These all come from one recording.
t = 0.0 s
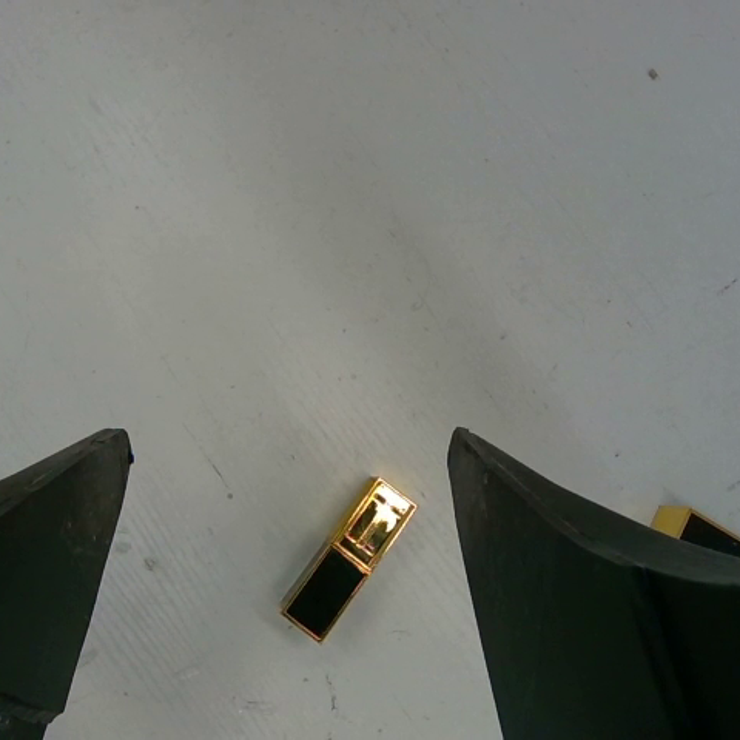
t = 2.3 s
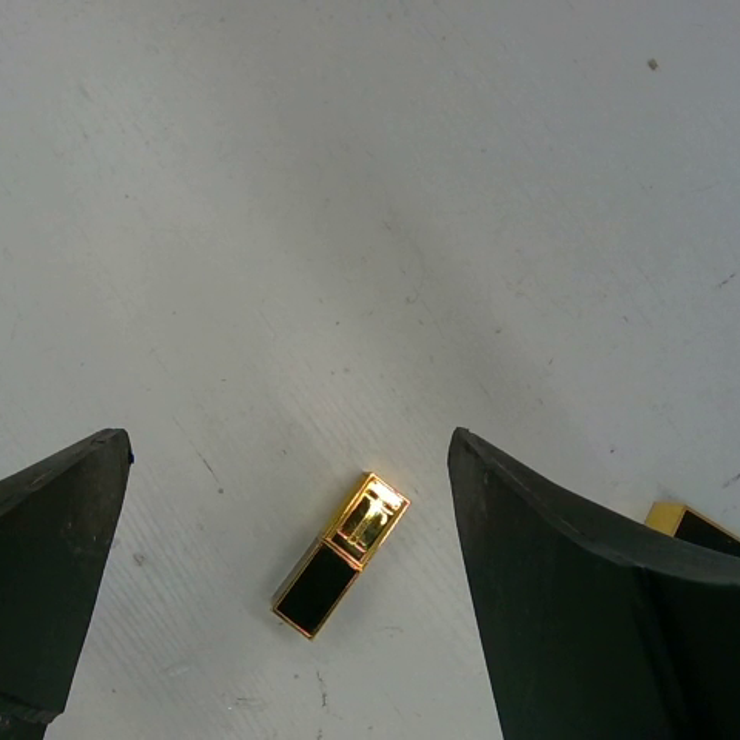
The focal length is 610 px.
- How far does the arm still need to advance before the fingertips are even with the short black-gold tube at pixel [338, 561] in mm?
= 22
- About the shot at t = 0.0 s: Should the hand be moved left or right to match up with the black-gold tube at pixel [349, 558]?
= right
